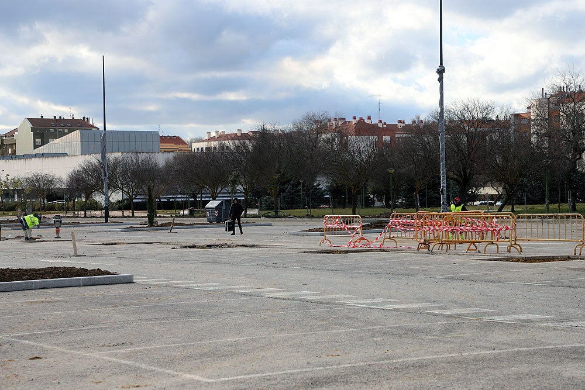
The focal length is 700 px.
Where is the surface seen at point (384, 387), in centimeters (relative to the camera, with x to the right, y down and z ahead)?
(69, 146, 534)

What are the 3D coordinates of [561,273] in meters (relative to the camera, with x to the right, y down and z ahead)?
(5.04, 1.47, 13.18)

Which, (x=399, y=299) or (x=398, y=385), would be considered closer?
(x=398, y=385)

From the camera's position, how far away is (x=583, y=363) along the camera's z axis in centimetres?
604

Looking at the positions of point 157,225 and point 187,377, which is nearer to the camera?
point 187,377

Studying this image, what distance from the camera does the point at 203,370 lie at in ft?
19.3

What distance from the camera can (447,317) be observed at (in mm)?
8547

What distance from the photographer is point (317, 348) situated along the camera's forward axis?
22.2ft

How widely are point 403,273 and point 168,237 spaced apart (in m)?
18.6

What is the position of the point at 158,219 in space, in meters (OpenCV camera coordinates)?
(-10.67, 1.96, 56.12)

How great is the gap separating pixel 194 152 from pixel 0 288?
217 feet

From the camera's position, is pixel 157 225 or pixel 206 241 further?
pixel 157 225

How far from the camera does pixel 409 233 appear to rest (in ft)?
92.7

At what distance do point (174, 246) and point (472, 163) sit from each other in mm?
34211

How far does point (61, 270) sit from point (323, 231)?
1876 centimetres

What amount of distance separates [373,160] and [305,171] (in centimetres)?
1371

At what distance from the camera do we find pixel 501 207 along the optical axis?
49.0 meters

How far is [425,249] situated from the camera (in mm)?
19922

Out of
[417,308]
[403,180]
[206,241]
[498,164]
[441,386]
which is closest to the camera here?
[441,386]

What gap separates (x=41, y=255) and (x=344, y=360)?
1660cm

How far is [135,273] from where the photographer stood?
47.7 ft

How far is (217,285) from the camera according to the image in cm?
1213

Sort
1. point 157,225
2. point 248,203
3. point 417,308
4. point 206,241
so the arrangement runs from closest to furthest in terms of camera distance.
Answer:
point 417,308 → point 206,241 → point 157,225 → point 248,203
